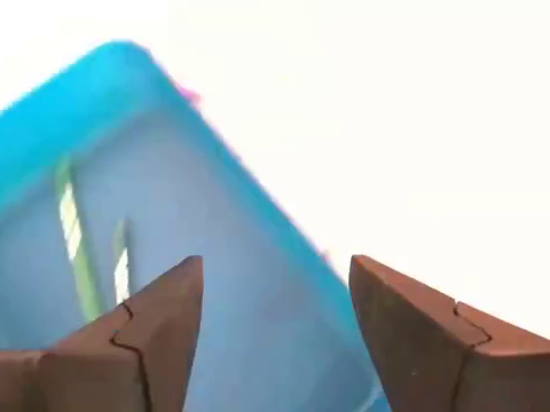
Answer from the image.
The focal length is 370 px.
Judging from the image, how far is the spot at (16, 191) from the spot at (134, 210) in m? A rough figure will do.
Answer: 0.08
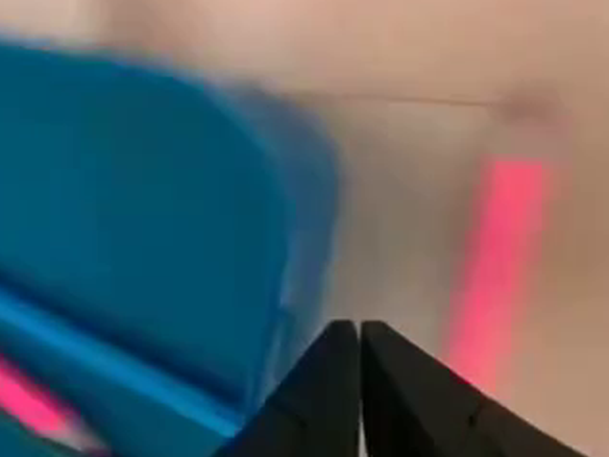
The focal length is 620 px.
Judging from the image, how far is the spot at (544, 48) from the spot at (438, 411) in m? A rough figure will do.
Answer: 0.08
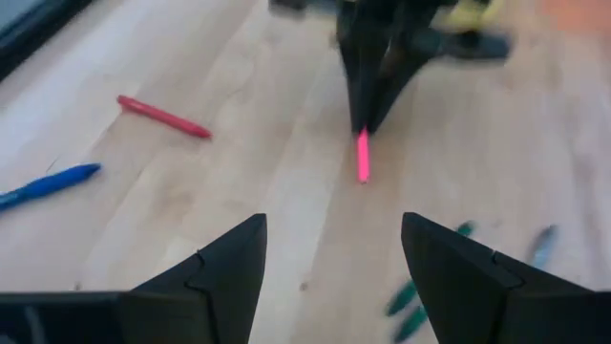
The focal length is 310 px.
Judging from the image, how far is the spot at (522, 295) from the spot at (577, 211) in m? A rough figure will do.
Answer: 0.25
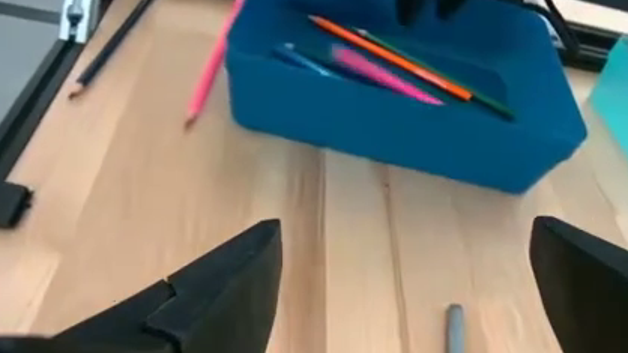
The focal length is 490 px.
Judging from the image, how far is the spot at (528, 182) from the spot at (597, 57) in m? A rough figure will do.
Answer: 0.28
